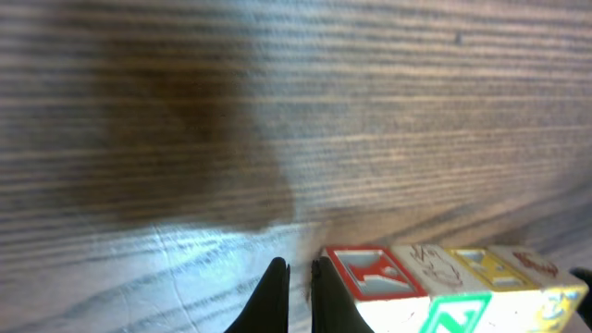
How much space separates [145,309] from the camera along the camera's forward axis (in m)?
0.106

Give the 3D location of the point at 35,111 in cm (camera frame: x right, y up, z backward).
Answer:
(-6.6, 1.4, -7.5)

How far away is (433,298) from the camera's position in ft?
0.339

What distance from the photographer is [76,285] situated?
95 mm

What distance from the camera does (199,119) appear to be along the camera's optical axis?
0.087 m

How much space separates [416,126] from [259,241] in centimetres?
7.2

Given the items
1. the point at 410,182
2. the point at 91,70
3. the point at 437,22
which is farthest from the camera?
the point at 410,182

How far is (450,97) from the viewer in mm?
110

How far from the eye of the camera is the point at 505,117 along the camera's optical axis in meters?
0.122

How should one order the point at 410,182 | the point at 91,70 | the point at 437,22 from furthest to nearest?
the point at 410,182 > the point at 437,22 > the point at 91,70

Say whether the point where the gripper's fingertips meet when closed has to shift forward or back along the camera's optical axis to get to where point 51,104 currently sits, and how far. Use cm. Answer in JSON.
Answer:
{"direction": "back", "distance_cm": 2.0}

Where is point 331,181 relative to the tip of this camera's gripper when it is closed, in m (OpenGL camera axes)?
(0.013, 0.028, -0.013)

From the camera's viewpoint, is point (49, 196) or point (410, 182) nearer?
point (49, 196)

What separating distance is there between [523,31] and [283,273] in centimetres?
12.0

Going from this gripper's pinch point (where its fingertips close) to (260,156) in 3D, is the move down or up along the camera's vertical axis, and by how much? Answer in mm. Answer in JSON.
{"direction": "up", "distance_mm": 37}

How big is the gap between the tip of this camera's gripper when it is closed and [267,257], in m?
0.021

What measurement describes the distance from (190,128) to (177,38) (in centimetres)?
2.4

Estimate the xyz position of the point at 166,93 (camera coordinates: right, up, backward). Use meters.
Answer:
(-0.036, 0.020, -0.082)

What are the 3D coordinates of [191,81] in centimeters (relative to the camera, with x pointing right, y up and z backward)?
(-2.9, 2.4, -8.3)

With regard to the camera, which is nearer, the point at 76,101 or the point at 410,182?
the point at 76,101

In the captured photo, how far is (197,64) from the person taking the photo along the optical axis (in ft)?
0.268

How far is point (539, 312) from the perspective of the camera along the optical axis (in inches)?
5.10

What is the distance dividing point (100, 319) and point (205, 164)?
0.067 meters

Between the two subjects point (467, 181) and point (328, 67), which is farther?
point (467, 181)

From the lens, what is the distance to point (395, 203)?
0.399 feet

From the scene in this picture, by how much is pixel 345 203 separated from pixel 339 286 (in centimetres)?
4.5

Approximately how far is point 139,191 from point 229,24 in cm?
5.5
